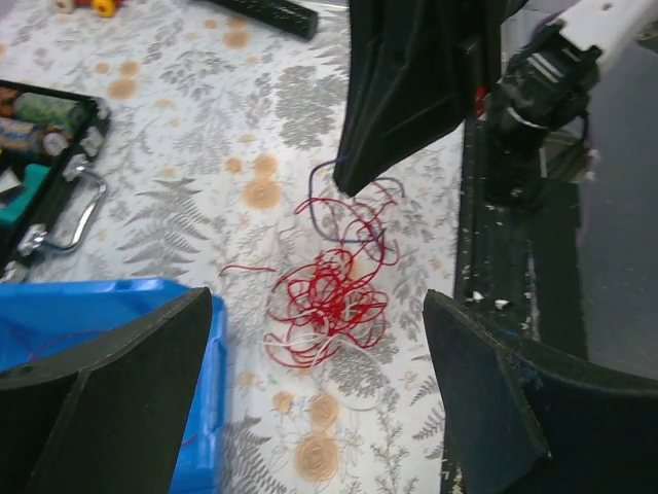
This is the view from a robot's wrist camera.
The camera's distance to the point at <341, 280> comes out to 43.9 cm.
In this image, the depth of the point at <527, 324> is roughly 42.5 cm.
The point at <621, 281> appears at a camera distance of 44.9 cm.
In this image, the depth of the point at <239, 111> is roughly 54.0 cm.
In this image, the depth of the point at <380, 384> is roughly 39.4 cm.
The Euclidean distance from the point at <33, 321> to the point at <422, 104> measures 37.9 cm.
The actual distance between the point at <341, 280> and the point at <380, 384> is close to 11.4 cm.
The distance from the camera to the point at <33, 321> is 36.5 cm.
